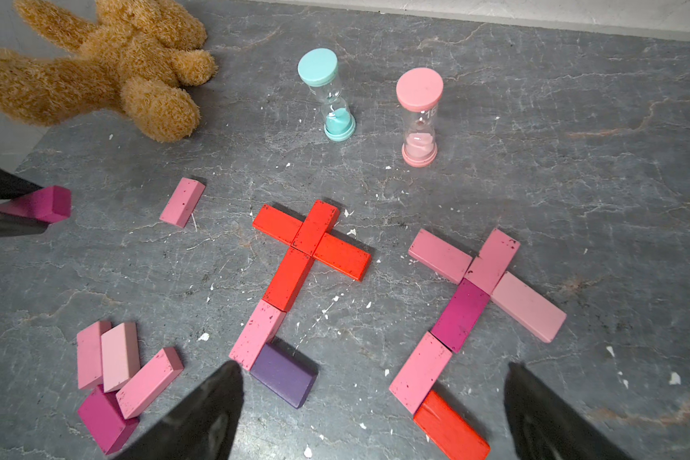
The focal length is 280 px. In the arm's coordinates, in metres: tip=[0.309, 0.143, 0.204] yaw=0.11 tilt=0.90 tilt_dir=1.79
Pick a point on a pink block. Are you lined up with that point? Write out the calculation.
Pink block: at (422, 368)
Spot straight below the gripper: (405, 361)
Offset right in the image ≈ 0.016 m
Offset up in the image ≈ -0.005 m
Image right, in the arm's axes = (cos(yaw), sin(yaw)) = (cos(0.11), sin(0.11)) = (0.994, 0.110)
Image up, in the arm's axes = (-sin(yaw), cos(yaw)) = (-0.110, 0.994)
Move = offset right × image right + offset up × image up = 0.016 × (0.994, 0.110) + (-0.005) × (-0.110, 0.994) = (0.016, -0.003) m
Goal = tip + move = (0.309, 0.143) + (0.016, -0.003) = (0.325, 0.140) m
Distance to move = √(0.016² + (-0.003)²) = 0.016 m
Lined up (within 0.02 m)? 0.016 < 0.02, so yes
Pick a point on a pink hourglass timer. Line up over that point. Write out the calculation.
Pink hourglass timer: at (420, 84)
Spot straight below the gripper: (405, 361)
Offset right in the image ≈ 0.027 m
Offset up in the image ≈ 0.221 m
Image right, in the arm's axes = (cos(yaw), sin(yaw)) = (cos(0.11), sin(0.11)) = (0.994, 0.110)
Image up, in the arm's axes = (-sin(yaw), cos(yaw)) = (-0.110, 0.994)
Move = offset right × image right + offset up × image up = 0.027 × (0.994, 0.110) + 0.221 × (-0.110, 0.994) = (0.003, 0.223) m
Goal = tip + move = (0.309, 0.143) + (0.003, 0.223) = (0.312, 0.366) m
Distance to move = √(0.003² + 0.223²) = 0.223 m
Lined up before moving (within 0.02 m)? 0.223 ≥ 0.02, so no
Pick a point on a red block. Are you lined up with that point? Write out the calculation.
Red block: at (321, 219)
Spot straight below the gripper: (405, 361)
Offset right in the image ≈ -0.090 m
Offset up in the image ≈ 0.138 m
Image right, in the arm's axes = (cos(yaw), sin(yaw)) = (cos(0.11), sin(0.11)) = (0.994, 0.110)
Image up, in the arm's axes = (-sin(yaw), cos(yaw)) = (-0.110, 0.994)
Move = offset right × image right + offset up × image up = -0.090 × (0.994, 0.110) + 0.138 × (-0.110, 0.994) = (-0.105, 0.127) m
Goal = tip + move = (0.309, 0.143) + (-0.105, 0.127) = (0.204, 0.270) m
Distance to move = √((-0.105)² + 0.127²) = 0.165 m
Lined up (within 0.02 m)? 0.165 ≥ 0.02, so no
